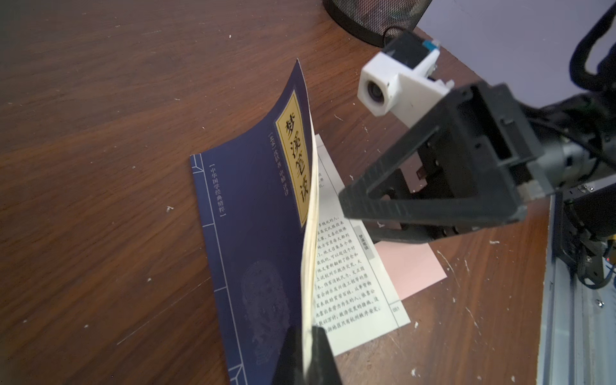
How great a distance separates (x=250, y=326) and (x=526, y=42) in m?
0.705

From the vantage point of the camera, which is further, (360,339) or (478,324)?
(478,324)

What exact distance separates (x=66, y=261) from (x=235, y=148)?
0.446 ft

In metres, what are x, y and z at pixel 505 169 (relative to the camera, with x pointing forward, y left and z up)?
(0.102, -0.093, 0.014)

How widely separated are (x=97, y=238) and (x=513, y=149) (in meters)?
0.254

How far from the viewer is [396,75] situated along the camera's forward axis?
0.155 meters

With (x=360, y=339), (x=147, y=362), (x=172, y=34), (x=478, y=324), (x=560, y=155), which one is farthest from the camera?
(x=172, y=34)

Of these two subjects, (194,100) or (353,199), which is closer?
(353,199)

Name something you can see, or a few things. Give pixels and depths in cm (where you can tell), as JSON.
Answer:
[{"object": "pink sticky note", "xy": [413, 269], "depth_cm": 21.4}, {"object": "book", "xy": [253, 233]}]

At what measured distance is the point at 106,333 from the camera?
0.132m

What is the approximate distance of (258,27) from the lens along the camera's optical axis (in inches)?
12.16

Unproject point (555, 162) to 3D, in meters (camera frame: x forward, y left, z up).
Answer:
(0.104, -0.120, 0.018)

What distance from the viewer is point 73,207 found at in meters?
0.155

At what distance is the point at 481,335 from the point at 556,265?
0.184 metres

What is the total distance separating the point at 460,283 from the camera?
225mm

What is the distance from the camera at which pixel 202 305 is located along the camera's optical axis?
15.2 cm

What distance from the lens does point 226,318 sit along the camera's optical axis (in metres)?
0.152

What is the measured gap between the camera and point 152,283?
0.489ft
